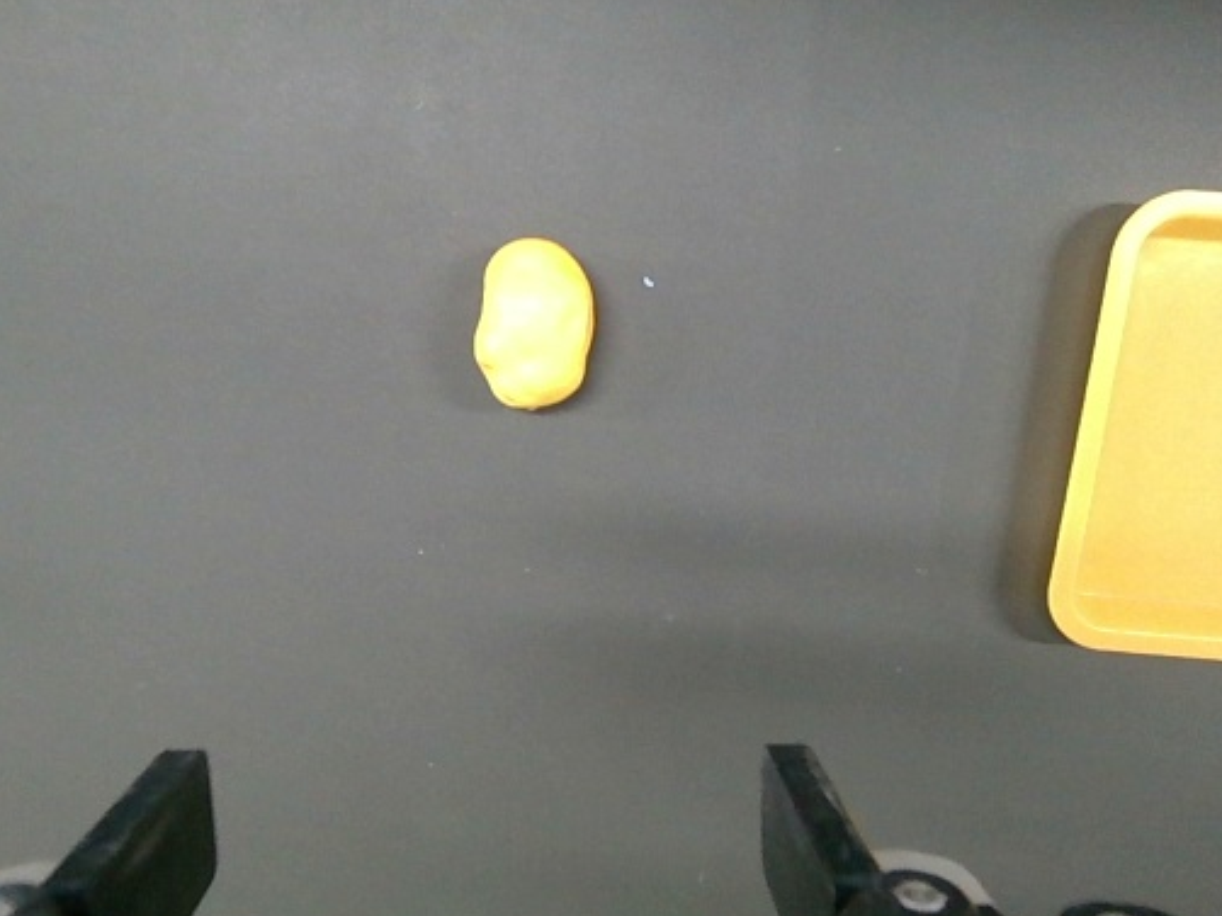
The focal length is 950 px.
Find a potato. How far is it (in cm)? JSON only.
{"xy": [538, 307], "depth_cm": 50.4}
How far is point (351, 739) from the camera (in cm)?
60.3
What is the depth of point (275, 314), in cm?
55.6
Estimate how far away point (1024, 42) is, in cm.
51.0
